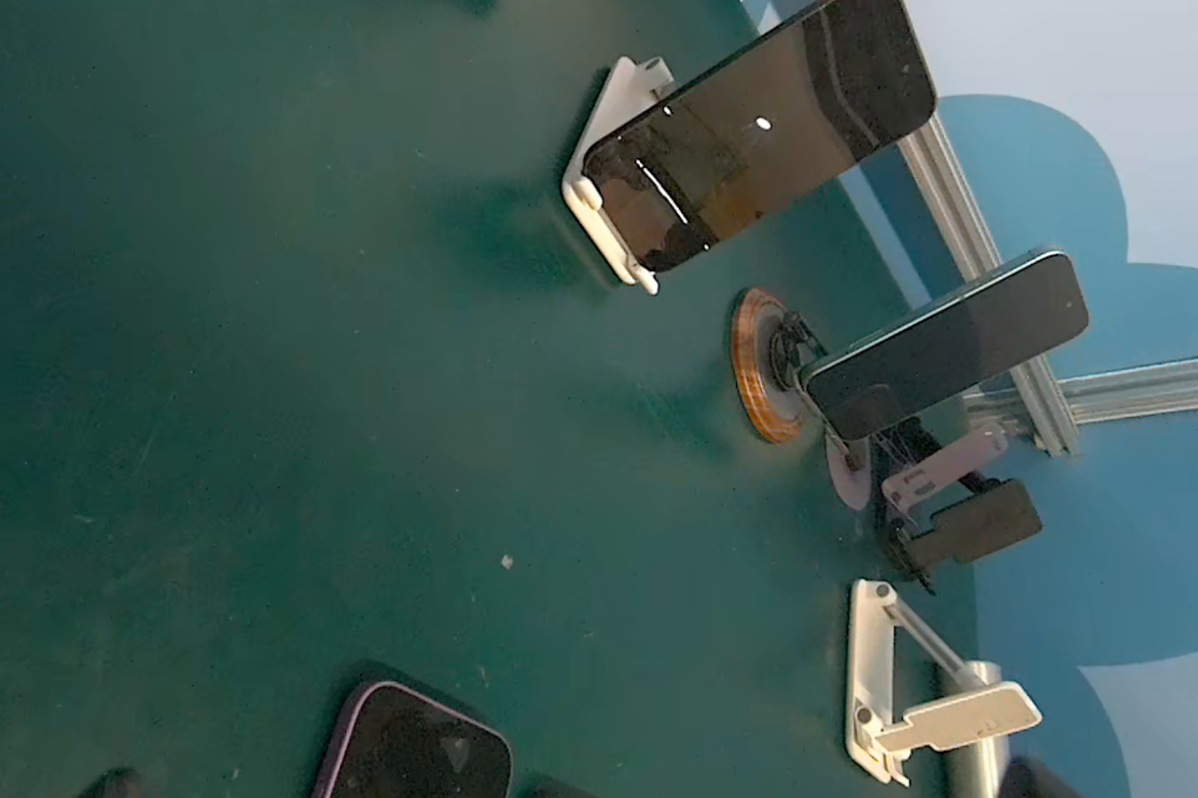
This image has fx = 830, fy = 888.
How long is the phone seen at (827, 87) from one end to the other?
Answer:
143 mm
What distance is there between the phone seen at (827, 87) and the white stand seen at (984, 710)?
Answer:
363 mm
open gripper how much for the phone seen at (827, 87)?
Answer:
69 mm
